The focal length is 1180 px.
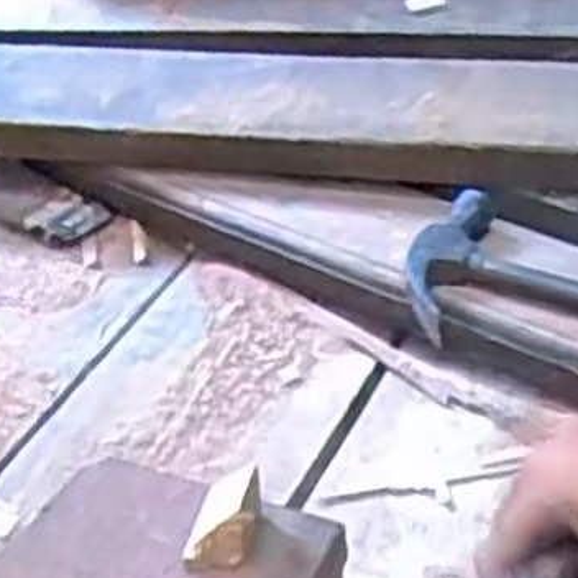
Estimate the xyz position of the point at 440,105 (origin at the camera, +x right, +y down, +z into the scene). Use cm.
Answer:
(11.1, -13.4, 85.6)

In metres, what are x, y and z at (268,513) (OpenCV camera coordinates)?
(-0.009, 0.112, 0.601)

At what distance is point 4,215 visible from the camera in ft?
3.329

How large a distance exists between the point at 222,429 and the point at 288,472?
2.33 inches

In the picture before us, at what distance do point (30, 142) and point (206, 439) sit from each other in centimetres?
33.5

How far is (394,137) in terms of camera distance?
0.852 metres

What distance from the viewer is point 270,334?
858 millimetres

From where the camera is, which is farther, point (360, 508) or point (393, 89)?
point (393, 89)

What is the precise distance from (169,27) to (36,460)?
1.310 feet

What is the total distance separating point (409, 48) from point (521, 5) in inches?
3.84

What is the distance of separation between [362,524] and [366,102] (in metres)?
0.335

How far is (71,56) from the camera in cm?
101.1

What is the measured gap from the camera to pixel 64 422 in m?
0.804

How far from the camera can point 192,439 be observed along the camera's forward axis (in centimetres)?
78.0

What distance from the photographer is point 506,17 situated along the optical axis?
3.012 feet

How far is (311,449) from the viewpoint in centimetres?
75.9

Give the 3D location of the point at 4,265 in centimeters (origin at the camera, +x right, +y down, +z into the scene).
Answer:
(-22.0, -1.9, 96.6)

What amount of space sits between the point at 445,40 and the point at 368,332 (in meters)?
0.247

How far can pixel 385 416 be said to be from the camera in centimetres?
77.1
